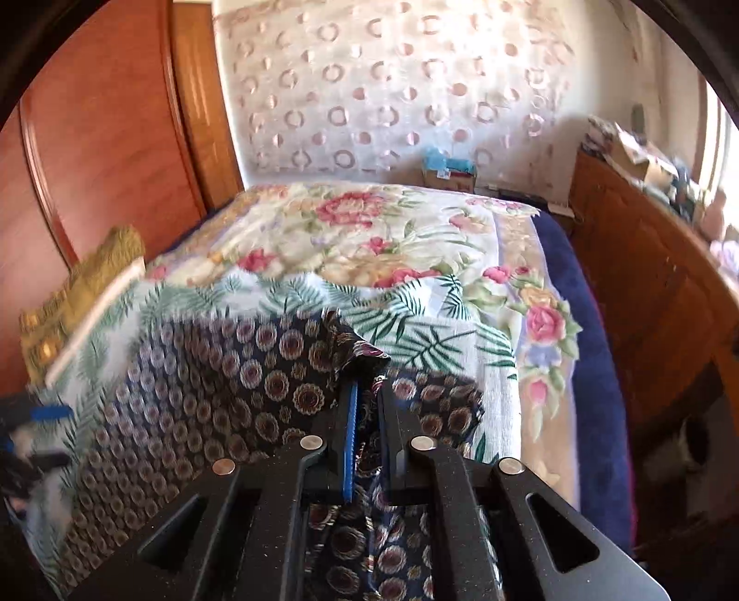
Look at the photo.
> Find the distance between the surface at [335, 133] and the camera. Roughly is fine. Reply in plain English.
The z-distance from the camera to the surface at [335, 133] is 149 cm.
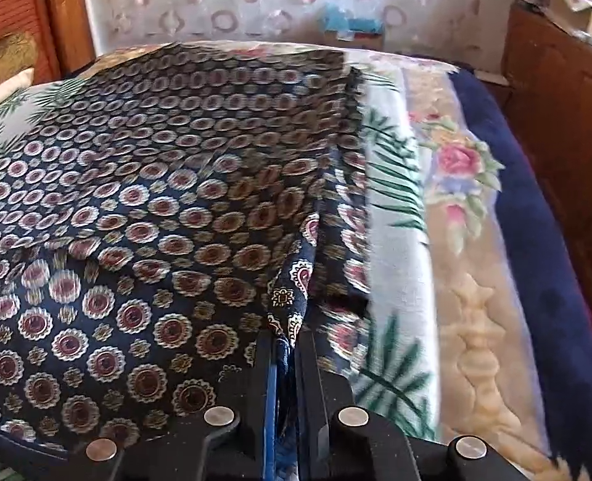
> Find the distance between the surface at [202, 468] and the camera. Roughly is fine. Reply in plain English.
The z-distance from the camera to the surface at [202, 468] is 6 cm.
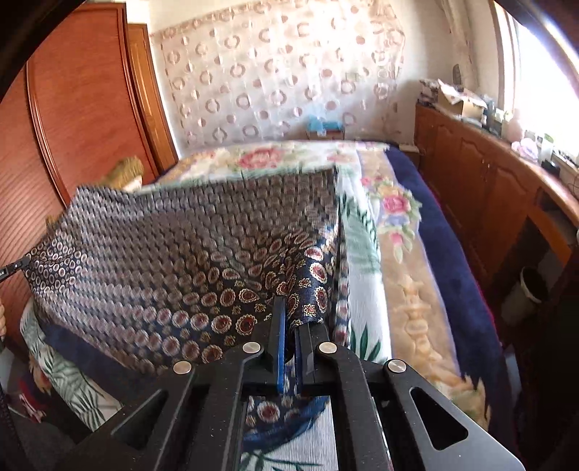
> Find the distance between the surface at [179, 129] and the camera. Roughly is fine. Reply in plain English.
The z-distance from the camera to the surface at [179, 129] is 188 cm.
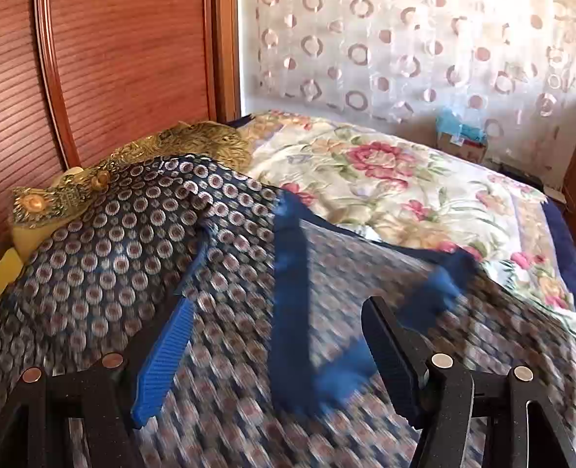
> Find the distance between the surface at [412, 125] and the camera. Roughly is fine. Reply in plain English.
The z-distance from the camera to the surface at [412, 125] is 160 cm.
